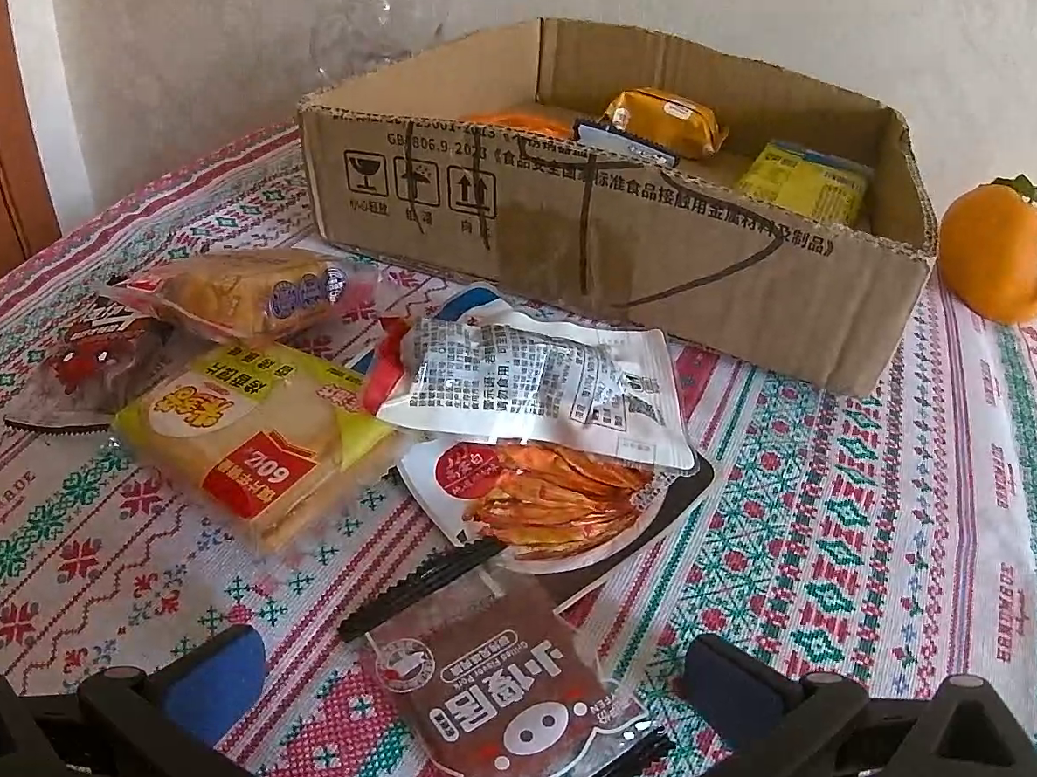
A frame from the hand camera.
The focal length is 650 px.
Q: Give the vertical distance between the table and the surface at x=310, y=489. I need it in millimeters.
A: Around 25 mm
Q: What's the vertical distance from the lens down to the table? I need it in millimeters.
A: Around 145 mm
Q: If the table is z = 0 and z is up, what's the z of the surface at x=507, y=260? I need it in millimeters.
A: Around 18 mm
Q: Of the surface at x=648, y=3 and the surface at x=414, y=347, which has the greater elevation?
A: The surface at x=648, y=3
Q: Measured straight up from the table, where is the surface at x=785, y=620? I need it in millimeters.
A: Around 0 mm
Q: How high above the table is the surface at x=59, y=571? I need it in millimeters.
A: Around 0 mm
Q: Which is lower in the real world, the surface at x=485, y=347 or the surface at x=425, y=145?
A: The surface at x=485, y=347
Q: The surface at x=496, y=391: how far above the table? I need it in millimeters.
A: Around 27 mm
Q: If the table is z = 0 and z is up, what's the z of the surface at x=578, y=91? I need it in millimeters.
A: Around 27 mm
